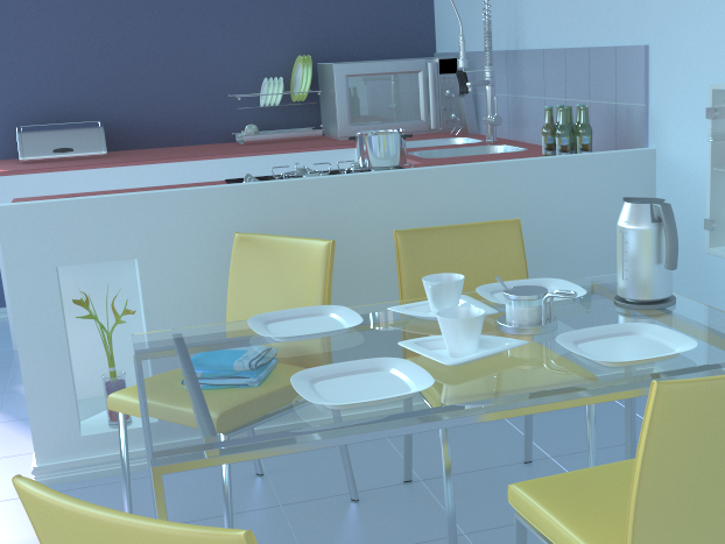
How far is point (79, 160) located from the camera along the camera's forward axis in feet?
15.2

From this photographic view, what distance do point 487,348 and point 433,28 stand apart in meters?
3.61

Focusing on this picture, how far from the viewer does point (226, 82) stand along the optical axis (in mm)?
5070

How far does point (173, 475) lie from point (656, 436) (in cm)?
189

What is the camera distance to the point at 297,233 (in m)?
3.03

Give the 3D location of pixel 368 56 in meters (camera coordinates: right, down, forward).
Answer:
(0.04, -1.07, 5.22)

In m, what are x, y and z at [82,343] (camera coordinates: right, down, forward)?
(-0.87, 0.22, 3.29)

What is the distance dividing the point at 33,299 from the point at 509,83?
7.51ft

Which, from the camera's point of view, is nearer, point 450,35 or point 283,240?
point 283,240

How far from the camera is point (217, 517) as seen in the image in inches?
106

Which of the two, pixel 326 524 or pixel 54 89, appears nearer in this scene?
pixel 326 524

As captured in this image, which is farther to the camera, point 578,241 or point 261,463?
point 578,241

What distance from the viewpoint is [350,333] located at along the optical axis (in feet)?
6.95

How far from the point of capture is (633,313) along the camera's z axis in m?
2.12

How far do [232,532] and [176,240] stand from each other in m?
2.01

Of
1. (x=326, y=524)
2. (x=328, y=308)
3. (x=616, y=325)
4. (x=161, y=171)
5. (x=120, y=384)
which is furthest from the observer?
(x=161, y=171)

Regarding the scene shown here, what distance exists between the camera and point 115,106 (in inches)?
196

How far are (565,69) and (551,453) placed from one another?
156cm

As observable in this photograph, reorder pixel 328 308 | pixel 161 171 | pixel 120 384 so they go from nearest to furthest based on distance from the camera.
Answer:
pixel 328 308
pixel 120 384
pixel 161 171

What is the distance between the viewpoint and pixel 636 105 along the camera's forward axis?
131 inches

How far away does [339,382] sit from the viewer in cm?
179

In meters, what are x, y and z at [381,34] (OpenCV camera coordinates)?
(0.10, -1.18, 5.21)

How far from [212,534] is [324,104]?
13.7 ft
